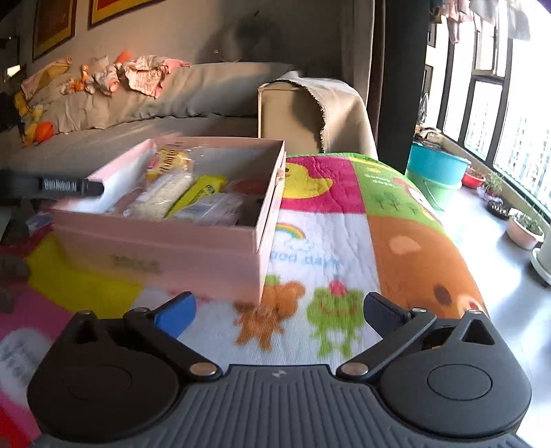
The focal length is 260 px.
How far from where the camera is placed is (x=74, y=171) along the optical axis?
694 mm

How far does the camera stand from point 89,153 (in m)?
0.745

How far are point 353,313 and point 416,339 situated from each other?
0.116 metres

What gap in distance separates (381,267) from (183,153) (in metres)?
0.256

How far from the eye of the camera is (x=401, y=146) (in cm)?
103.9

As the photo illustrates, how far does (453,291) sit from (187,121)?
1.081 metres

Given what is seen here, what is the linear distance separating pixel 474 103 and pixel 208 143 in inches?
127.65

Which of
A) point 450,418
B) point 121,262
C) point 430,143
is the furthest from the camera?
point 430,143

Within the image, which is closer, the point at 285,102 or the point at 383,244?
the point at 383,244

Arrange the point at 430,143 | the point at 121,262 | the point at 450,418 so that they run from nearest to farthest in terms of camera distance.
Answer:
the point at 450,418, the point at 121,262, the point at 430,143

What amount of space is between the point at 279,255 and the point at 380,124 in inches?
37.89

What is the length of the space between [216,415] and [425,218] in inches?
12.69

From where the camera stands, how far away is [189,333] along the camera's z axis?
0.530 feet

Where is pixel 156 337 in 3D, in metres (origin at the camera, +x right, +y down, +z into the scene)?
(-0.038, 0.032, 0.068)

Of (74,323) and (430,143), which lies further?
(430,143)

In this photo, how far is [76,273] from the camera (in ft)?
0.625

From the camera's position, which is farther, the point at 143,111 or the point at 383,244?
the point at 143,111

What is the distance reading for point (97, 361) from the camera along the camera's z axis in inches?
1.92

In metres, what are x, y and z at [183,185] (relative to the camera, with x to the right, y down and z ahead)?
(-0.097, -0.048, 0.246)

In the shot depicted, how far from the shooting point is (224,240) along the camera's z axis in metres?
0.154

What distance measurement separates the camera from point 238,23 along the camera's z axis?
999mm

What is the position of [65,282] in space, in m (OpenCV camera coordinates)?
(-0.207, 0.047, 0.180)

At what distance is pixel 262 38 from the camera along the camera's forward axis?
1.012 meters
